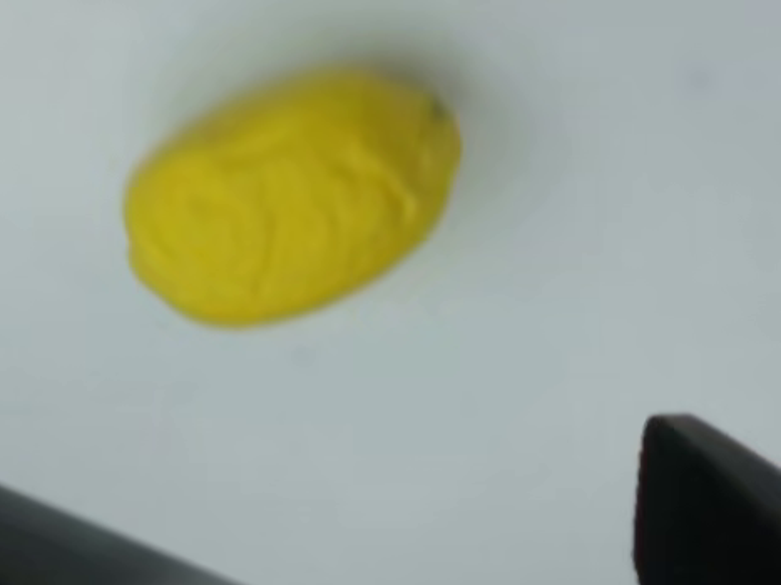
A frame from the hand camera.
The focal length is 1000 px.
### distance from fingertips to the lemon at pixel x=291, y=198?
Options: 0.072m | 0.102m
0.102m

